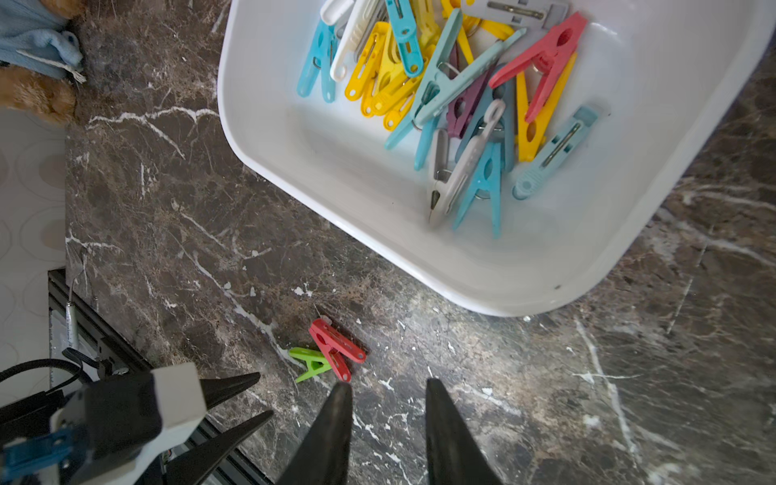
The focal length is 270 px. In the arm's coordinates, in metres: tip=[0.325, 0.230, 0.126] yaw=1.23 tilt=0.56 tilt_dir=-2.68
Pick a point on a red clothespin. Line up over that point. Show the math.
Red clothespin: pixel (551, 53)
Going straight down, the gripper lands at: (452, 302)
Offset right in the image ≈ 0.052 m
Offset up in the image ≈ 0.140 m
Image right, in the arm's axes = (cos(yaw), sin(yaw)) = (cos(1.23), sin(1.23)) = (0.334, 0.942)
Image up, in the arm's axes = (-sin(yaw), cos(yaw)) = (-0.942, 0.334)
Move = offset right × image right + offset up × image up = 0.052 × (0.334, 0.942) + 0.140 × (-0.942, 0.334) = (-0.115, 0.096) m
Goal = tip + move = (0.325, 0.230) + (-0.115, 0.096) = (0.210, 0.326) m
Length of the move = √((-0.115)² + 0.096²) = 0.150 m
Lined up before moving (within 0.02 m)? 0.150 ≥ 0.02, so no
